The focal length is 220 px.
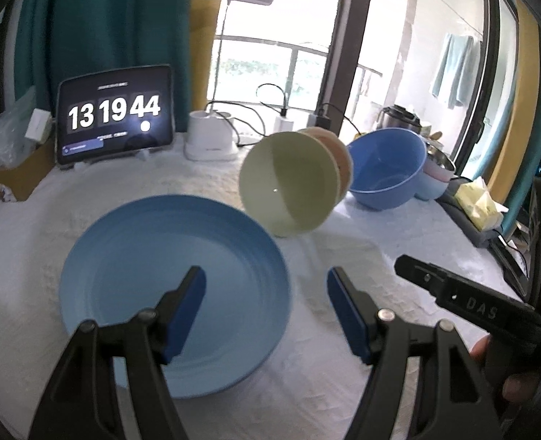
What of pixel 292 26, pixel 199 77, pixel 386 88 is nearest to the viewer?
pixel 199 77

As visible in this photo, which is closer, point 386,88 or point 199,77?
point 199,77

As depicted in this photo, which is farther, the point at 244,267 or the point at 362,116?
the point at 362,116

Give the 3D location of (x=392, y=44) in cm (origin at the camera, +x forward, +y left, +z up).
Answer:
(140.4, -120.3, 167.4)

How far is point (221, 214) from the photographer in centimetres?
22.2

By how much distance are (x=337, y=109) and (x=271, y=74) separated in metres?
1.454

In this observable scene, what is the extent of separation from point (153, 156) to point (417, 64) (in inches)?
97.53

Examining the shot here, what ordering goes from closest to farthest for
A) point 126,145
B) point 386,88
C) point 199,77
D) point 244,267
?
point 244,267
point 126,145
point 199,77
point 386,88

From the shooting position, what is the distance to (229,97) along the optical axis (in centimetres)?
174.0

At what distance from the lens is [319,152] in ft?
0.736

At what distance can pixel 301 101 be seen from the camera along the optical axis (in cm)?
186.3

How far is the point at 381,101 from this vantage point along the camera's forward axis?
5.935ft

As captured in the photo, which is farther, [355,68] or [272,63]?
[272,63]

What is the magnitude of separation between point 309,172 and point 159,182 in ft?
0.702

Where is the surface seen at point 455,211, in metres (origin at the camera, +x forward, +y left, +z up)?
(0.366, -0.408, 0.016)

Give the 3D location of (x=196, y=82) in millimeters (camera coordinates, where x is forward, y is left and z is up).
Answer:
(366, 145, 273)

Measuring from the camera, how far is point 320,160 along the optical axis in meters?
0.232

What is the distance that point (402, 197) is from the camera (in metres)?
0.285

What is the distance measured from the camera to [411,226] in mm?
325

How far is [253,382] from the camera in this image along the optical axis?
0.132m

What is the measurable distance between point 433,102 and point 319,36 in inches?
53.88

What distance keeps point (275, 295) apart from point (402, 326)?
0.116m

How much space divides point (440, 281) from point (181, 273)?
0.199 m
